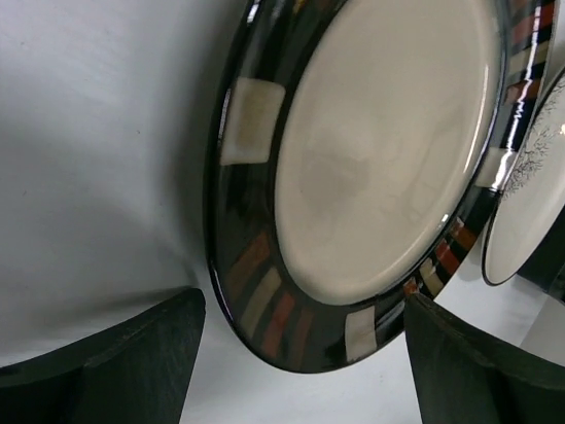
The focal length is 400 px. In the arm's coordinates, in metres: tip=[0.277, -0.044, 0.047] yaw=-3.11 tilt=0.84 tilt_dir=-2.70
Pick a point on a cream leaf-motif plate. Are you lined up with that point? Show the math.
Cream leaf-motif plate: at (555, 151)
Going straight down, the gripper lands at: (276, 282)
Error right in the picture ~ 0.336 m
Error up in the picture ~ -0.029 m, ignoring height (the point only appears above the landing spot because of the viewpoint)
Picture right, in the arm's axes = (cos(yaw), sin(yaw)) = (cos(-3.11), sin(-3.11)) = (-1.000, -0.032)
Picture up, in the arm's axes = (-sin(yaw), cos(yaw)) = (0.032, -1.000)
Move = error right * picture right + error up * picture up = 0.336 * (-1.000, -0.032) + (-0.029) * (0.032, -1.000) = (-0.337, 0.018) m
Target = tip + move = (0.277, -0.044) + (-0.337, 0.018) = (-0.060, -0.026) m
Distance to move = sqrt((-0.337)**2 + 0.018**2) = 0.337 m
Lined up (within 0.02 m)? 0.337 >= 0.02, so no
